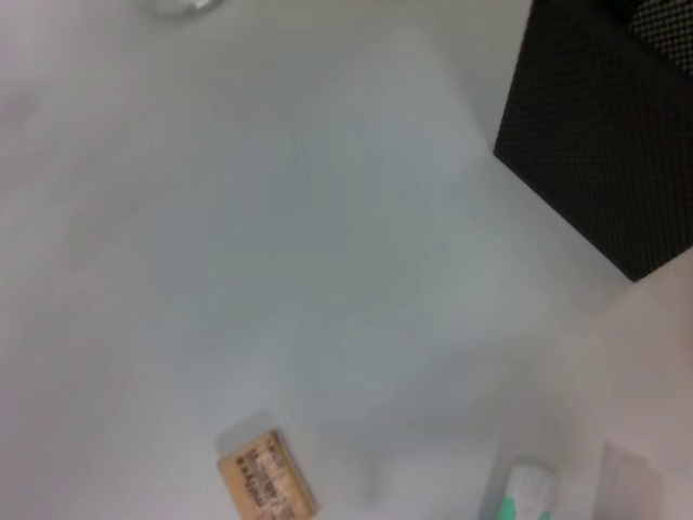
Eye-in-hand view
the eraser @ (266, 488) distance from viewpoint:
21.9 centimetres
nearest pick (the pen holder @ (606, 141), the spot at (672, 98)):
the spot at (672, 98)
the spot at (417, 38) depth:
26.7 centimetres
depth to the spot at (517, 288):
23.7 centimetres
